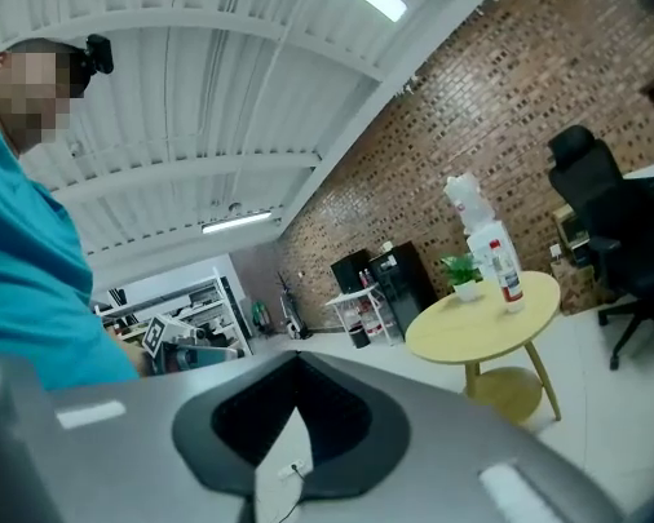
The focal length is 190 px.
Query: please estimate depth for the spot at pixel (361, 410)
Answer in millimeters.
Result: 63 mm
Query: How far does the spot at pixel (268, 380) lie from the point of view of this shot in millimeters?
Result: 79 mm
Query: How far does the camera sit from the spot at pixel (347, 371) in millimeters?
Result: 84 mm
